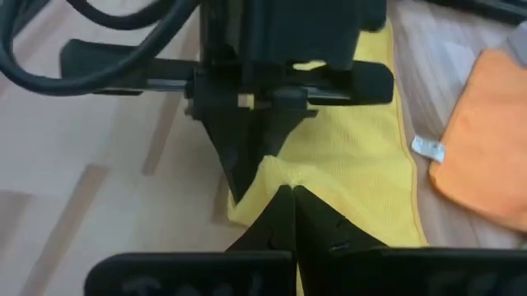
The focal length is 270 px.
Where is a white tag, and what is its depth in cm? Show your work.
Position in the image: (429, 148)
Endpoints: (413, 142), (444, 154)
Span in the image = sqrt((444 - 413)**2 + (154 - 142)**2) = 33 px
Physical span ~ 2.9 cm
Depth = focal length * physical span / span in the image = 270 * 2.9 / 33 = 23.7 cm
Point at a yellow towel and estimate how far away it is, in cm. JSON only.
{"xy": [344, 157], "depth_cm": 22.4}
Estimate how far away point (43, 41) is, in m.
0.223
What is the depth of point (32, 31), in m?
0.225
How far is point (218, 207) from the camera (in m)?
0.182
